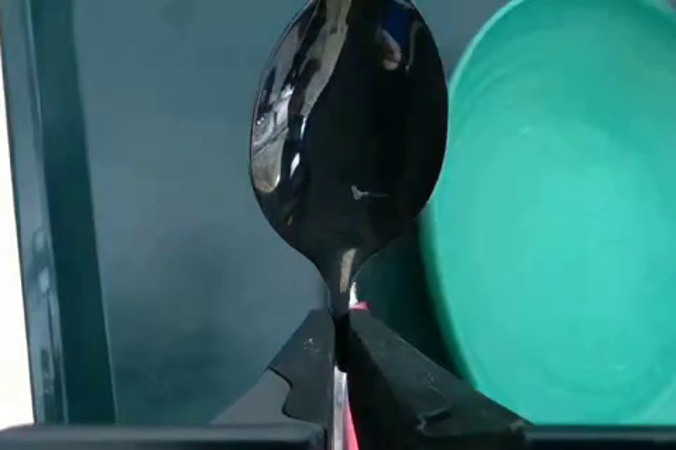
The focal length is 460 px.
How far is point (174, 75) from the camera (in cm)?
18.5
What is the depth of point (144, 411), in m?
0.164
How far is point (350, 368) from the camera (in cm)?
9.1
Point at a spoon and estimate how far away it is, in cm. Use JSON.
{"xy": [350, 107], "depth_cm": 9.6}
